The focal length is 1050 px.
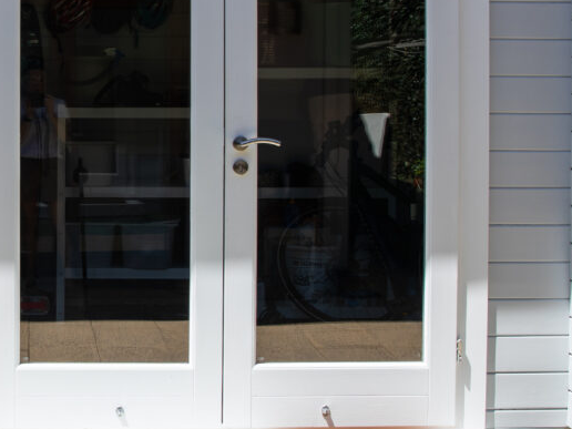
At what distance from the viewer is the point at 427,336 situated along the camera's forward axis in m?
3.34

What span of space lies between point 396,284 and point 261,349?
479 millimetres

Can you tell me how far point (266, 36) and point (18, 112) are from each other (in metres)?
0.80

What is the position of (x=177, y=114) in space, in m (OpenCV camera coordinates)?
(-0.34, -0.31, 3.28)

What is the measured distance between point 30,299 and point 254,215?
2.44ft

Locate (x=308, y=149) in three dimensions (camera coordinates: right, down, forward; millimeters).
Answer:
(72, -206, 3294)

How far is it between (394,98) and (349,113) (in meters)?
0.15

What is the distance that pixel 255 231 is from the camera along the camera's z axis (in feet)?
10.8

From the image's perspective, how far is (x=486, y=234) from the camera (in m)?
3.33

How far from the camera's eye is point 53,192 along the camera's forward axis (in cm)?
328

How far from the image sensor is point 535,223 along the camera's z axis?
3359mm

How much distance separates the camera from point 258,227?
330cm

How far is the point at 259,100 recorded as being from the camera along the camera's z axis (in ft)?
10.8

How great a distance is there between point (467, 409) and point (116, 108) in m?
1.47

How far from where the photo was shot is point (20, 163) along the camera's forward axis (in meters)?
3.26

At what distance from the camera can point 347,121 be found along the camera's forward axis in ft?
10.8

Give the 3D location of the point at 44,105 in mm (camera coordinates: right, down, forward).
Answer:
(-748, -338, 3278)

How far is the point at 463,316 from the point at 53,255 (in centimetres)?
131
